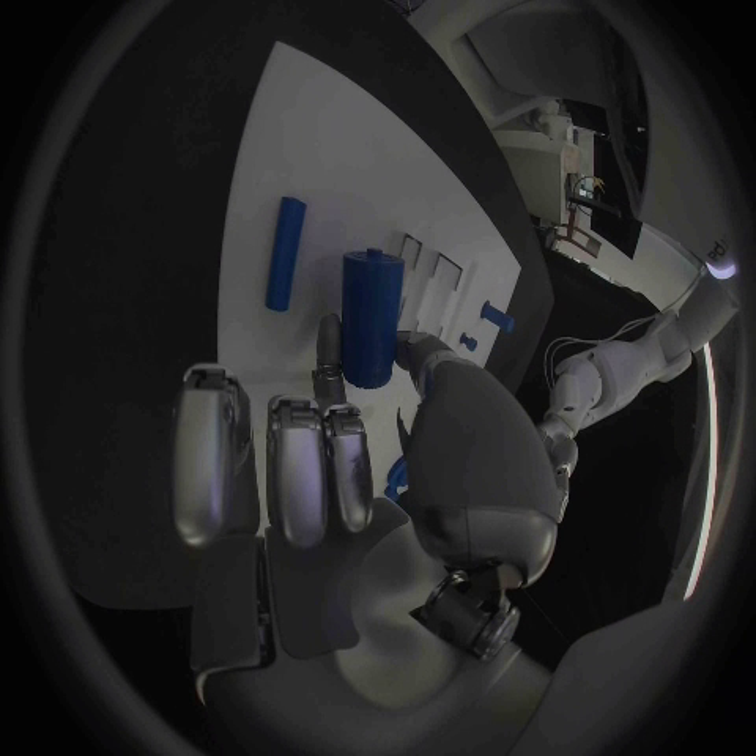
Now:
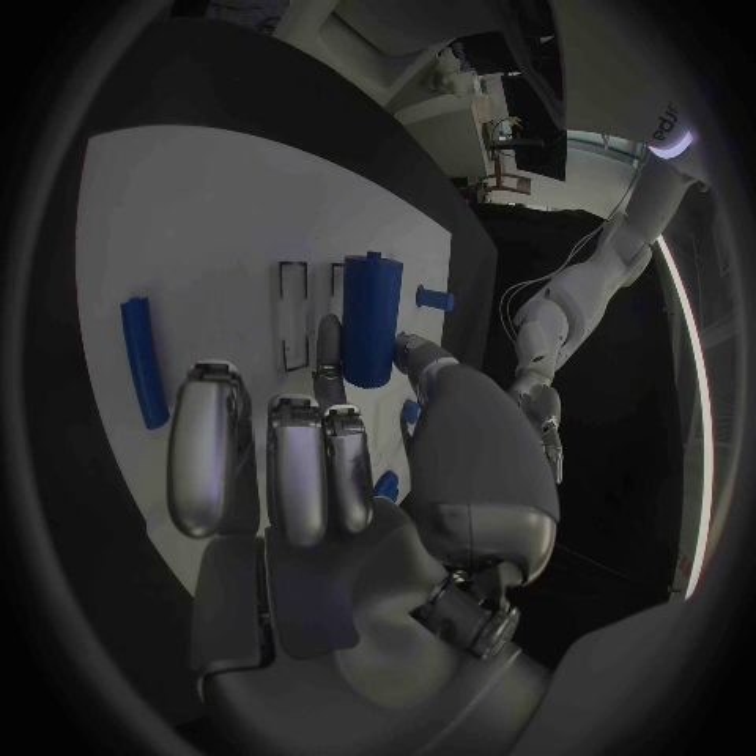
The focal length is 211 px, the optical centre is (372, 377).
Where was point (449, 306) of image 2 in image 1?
[508, 328]
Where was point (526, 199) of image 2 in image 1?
[592, 261]
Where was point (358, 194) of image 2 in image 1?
[461, 203]
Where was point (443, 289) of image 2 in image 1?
[504, 311]
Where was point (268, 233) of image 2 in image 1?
[393, 204]
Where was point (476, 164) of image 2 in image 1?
[552, 209]
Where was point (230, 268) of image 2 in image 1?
[359, 216]
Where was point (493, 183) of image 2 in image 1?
[564, 233]
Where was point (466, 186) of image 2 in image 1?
[539, 226]
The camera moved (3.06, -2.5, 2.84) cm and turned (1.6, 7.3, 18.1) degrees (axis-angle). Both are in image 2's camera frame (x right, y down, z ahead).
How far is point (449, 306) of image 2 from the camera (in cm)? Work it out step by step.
In image 1: (508, 328)
Lens distortion: too large to triangulate
Depth by eye ~ 21.0 cm
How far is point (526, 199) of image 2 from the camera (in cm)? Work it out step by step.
In image 1: (592, 261)
Lens distortion: too large to triangulate
Depth by eye ~ 191.0 cm
